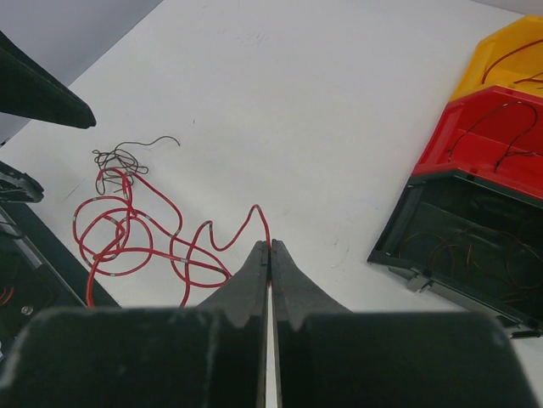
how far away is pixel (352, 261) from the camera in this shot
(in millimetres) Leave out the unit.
400

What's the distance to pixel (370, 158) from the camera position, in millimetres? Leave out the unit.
451

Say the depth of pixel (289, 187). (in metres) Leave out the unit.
0.456

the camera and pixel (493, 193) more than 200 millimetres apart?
yes

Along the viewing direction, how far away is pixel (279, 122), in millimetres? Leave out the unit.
505

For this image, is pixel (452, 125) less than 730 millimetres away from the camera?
yes

